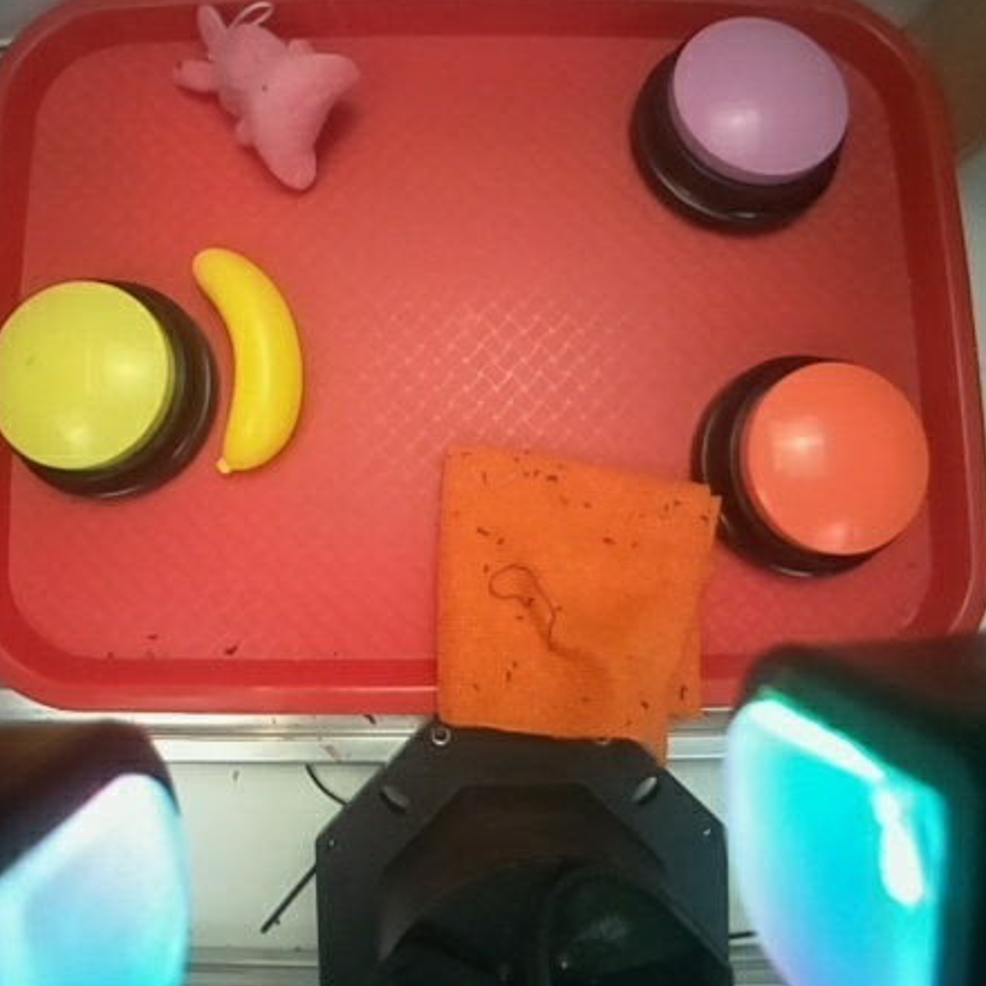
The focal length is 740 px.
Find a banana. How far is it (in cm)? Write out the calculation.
Location: (256, 361)
Edges: (240, 256), (266, 463)
Span in pixels = sqrt((266 - 240)^2 + (463 - 256)^2) = 209 px
Actual span ≈ 8.1 cm
Depth = focal length * actual span / span in pixels = 740 * 8.1 / 209 = 28.7 cm
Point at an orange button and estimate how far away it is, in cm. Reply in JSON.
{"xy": [825, 462], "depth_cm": 26.5}
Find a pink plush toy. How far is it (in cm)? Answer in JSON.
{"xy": [272, 84], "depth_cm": 26.8}
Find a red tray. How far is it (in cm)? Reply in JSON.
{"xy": [453, 265], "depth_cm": 30.6}
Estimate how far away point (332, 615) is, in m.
0.294
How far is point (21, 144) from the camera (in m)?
0.304
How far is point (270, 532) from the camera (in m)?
0.297
